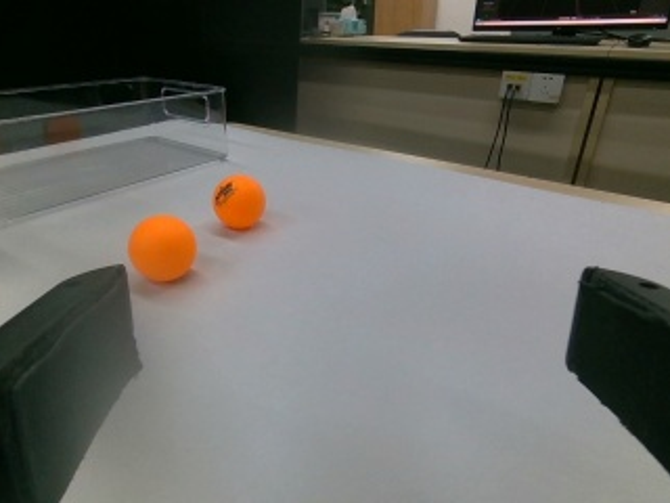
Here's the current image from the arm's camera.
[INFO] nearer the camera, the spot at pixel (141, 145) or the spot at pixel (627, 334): The spot at pixel (627, 334).
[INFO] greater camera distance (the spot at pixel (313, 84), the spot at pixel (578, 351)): The spot at pixel (313, 84).
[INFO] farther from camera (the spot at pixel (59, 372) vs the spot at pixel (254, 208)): The spot at pixel (254, 208).
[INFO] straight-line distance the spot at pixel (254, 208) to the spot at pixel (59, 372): 27.4 centimetres.
